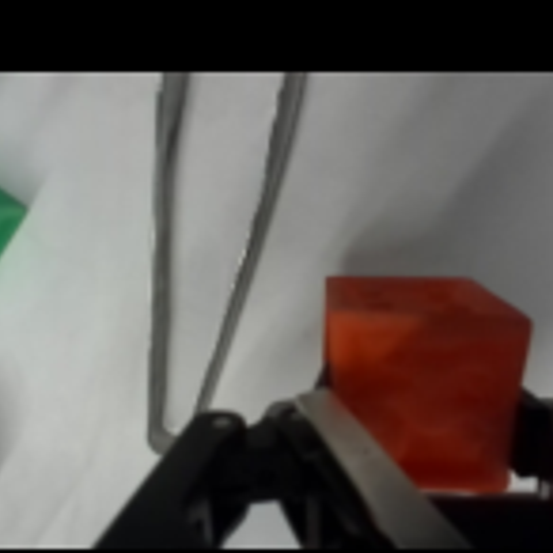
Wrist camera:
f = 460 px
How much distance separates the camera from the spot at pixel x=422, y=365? 12.1 cm
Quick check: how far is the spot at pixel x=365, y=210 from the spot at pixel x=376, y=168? 2.0 cm
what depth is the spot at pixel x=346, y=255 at 23.1 cm
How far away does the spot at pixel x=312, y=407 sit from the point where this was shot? 10.8 cm
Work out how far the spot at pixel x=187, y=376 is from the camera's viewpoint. 24.3 cm
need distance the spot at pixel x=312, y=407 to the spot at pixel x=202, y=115 16.7 cm
